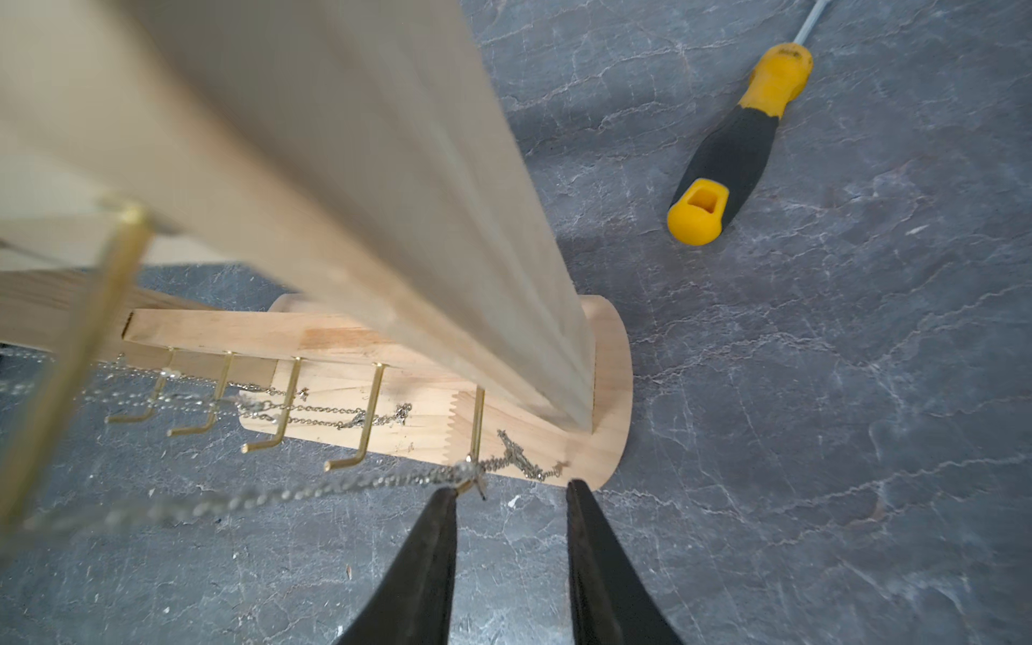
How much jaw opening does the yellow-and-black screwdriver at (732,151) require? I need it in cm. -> 2.8 centimetres
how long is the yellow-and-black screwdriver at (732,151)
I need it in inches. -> 4.5 inches
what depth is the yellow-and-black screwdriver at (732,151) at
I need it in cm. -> 17.5 centimetres
